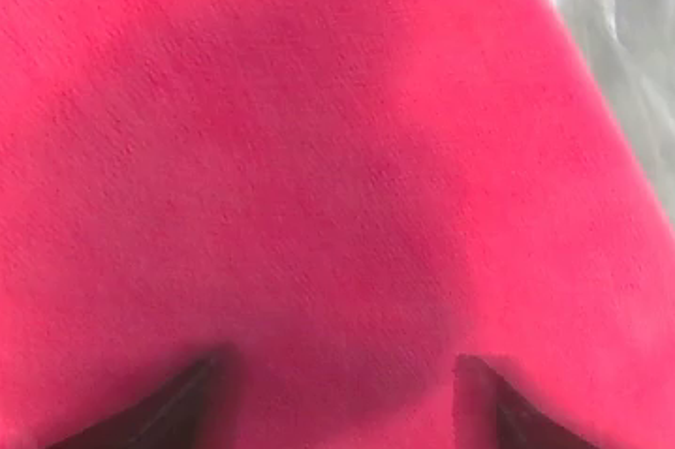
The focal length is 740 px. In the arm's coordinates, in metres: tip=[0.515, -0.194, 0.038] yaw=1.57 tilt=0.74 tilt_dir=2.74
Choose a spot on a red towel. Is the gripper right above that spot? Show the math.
Red towel: at (136, 96)
Where the gripper would land: (325, 348)
Gap right in the picture ≈ -0.037 m
Gap up in the picture ≈ 0.053 m
Picture right, in the arm's axes = (cos(yaw), sin(yaw)) = (cos(1.57), sin(1.57)) = (0.001, 1.000)
Picture up, in the arm's axes = (-sin(yaw), cos(yaw)) = (-1.000, 0.001)
Move = gap right · picture right + gap up · picture up = -0.037 · (0.001, 1.000) + 0.053 · (-1.000, 0.001) = (-0.053, -0.037) m
Target = tip + move = (0.515, -0.194) + (-0.053, -0.037) = (0.462, -0.231) m
Distance to move = √((-0.053)² + (-0.037)²) = 0.065 m
Lined up (within 0.02 m)? 0.065 ≥ 0.02, so no
